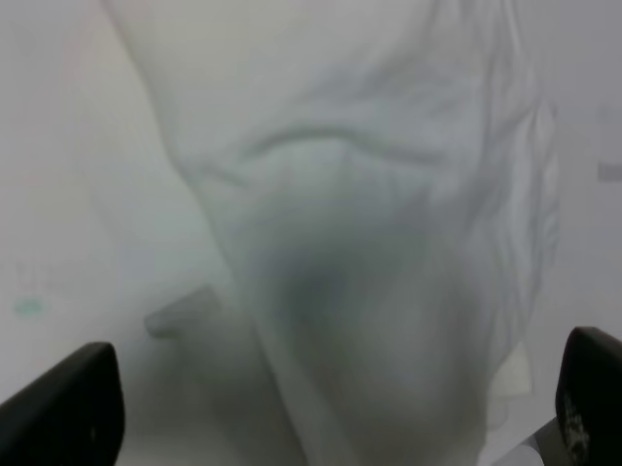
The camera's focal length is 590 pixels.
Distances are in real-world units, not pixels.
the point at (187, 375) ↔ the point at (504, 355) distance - 172mm
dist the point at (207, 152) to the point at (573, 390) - 152mm
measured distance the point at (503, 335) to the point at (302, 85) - 168mm
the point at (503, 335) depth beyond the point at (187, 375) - 87mm
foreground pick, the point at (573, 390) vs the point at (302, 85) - the point at (573, 390)
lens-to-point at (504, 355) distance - 312mm
